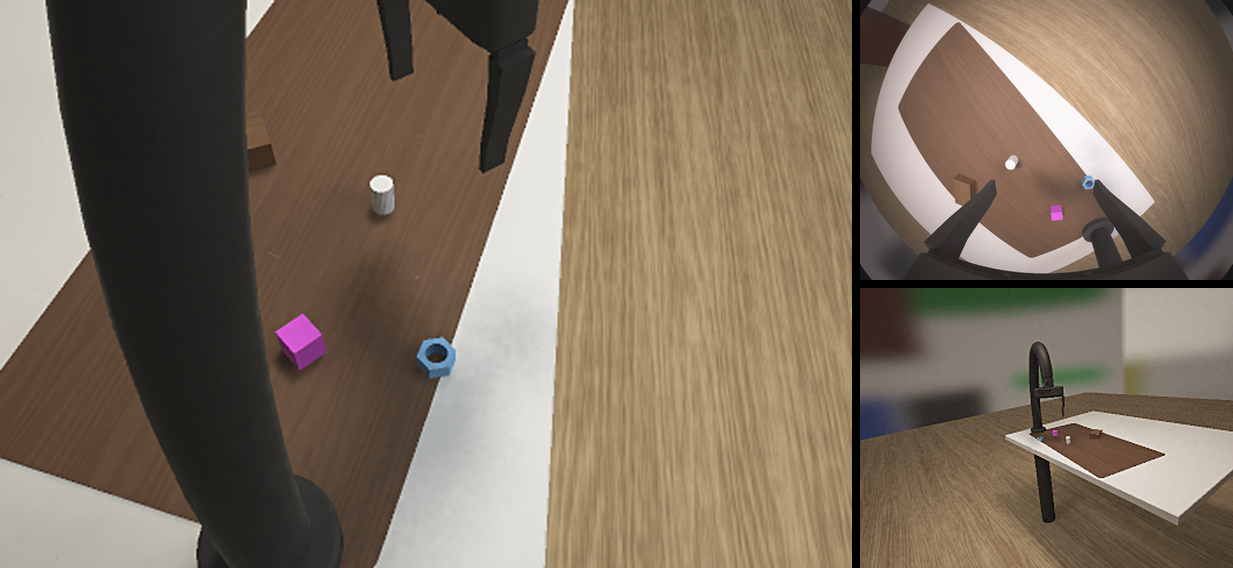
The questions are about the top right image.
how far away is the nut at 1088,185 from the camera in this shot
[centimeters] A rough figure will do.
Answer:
28cm.
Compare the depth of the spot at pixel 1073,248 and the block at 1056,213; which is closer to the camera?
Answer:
The block at 1056,213.
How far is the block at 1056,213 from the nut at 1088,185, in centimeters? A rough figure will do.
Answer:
9cm.
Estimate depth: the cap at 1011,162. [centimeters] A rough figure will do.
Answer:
25cm.
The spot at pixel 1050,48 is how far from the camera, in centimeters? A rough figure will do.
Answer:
78cm.
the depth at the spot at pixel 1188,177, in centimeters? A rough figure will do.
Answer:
99cm.
